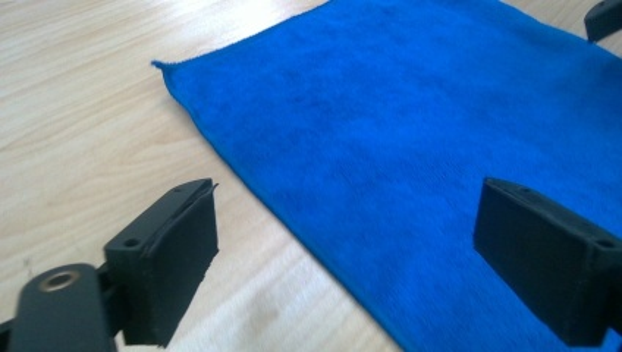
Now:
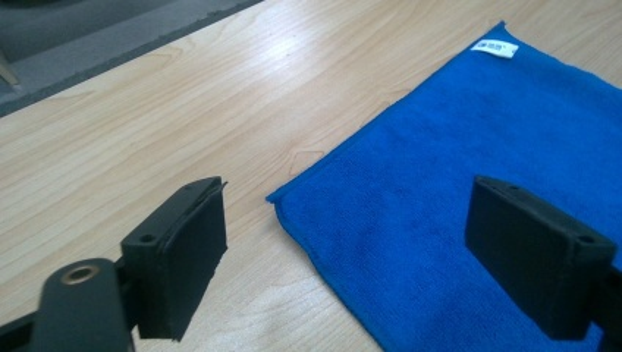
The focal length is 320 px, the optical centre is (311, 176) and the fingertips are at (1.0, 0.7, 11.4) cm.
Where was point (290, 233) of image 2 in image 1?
[179, 100]
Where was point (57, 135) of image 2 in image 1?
out of view
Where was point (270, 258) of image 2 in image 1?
[157, 122]
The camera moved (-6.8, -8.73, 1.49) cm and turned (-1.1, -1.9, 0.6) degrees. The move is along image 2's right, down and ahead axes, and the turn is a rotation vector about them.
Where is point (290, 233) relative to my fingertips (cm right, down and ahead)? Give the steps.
In image 1: (179, 100)
Lens distortion: small
Without the rotation = (179, 100) rotated by (1.1, 1.9, -0.6) degrees = (190, 96)
Parallax in y = 96 - 233 = -137 px
Pixels from centre = 96 - 176 = -80 px
Depth = (focal length · move down - pixels from centre · move ahead) / parallax = (320 · (-8.73) - (-80) · 1.49) / (-137) = (-2793.6 - (-119.2)) / (-137) = -2674.4 / (-137) = 19.5 cm
Right of the camera = (x - centre x) · depth / focal length = (290 - 311) · 19.5 / 320 = -1.3 cm
Down from the camera = (y - centre y) · depth / focal length = (233 - 176) · 19.5 / 320 = 3.5 cm
Offset = (right, down, depth) - fingertips = (-1.3, 3.5, 19.5) - (1.0, 0.7, 11.4) = (-2.3, 2.8, 8.1) cm
Between the fingers? no
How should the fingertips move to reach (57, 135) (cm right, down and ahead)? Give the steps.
In image 1: out of view, so can't triangulate
Estimated depth ≈ 23.5 cm
Right of the camera ≈ -18.9 cm
Down from the camera ≈ -3.0 cm
Offset = (right, down, depth) - fingertips = (-18.9, -3.0, 23.5) - (1.0, 0.7, 11.4) = (-19.9, -3.7, 12.1) cm
Between the fingers? no
